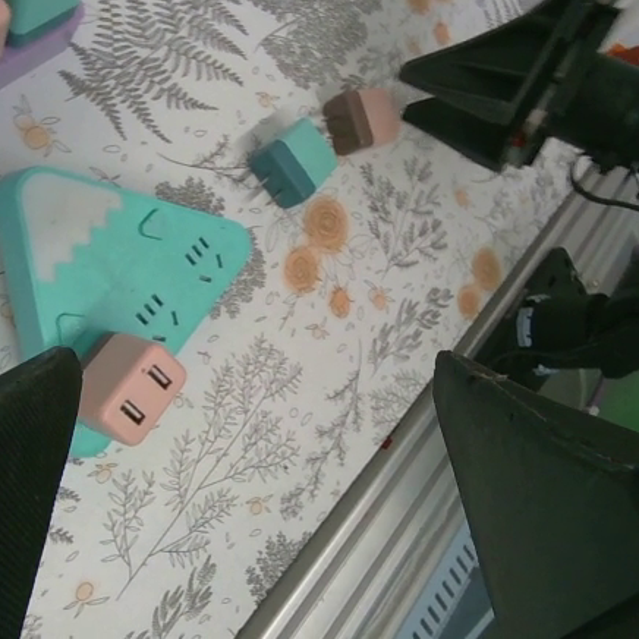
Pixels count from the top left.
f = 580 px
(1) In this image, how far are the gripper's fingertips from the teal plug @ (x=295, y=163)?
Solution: roughly 233 mm
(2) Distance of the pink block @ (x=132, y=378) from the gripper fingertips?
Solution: I estimate 96 mm.
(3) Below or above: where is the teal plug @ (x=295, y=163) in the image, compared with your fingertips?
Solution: The teal plug @ (x=295, y=163) appears above the fingertips in the image.
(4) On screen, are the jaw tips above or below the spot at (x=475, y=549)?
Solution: In the photo, the jaw tips are above the spot at (x=475, y=549).
